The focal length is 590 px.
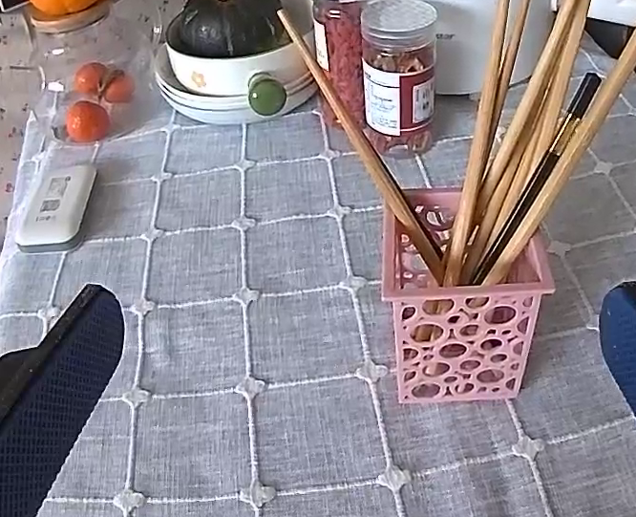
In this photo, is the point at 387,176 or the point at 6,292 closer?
the point at 387,176

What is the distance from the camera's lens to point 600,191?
422 millimetres

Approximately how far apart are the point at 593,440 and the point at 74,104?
0.516 m

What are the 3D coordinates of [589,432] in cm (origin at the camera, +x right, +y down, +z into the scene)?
(14.6, 10.4, 29.5)

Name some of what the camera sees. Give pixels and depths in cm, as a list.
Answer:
- small basket [468, 333]: 28.0 cm
- grey checked tablecloth [270, 508]: 29.3 cm

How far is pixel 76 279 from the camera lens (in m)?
0.417

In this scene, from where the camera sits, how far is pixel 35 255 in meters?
0.437

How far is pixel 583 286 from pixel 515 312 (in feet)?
0.428

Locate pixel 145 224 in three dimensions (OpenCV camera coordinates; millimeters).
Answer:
(-136, -23, 453)

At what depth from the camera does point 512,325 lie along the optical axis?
0.272 m

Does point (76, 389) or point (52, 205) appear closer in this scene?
point (76, 389)

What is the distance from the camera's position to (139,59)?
0.561 meters

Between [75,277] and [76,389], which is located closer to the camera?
[76,389]

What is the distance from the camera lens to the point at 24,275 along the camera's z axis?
0.422 m

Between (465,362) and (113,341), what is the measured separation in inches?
8.74

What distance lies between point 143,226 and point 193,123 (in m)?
0.138

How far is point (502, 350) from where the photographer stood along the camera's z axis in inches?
11.28

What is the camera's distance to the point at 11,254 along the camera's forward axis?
44.6cm
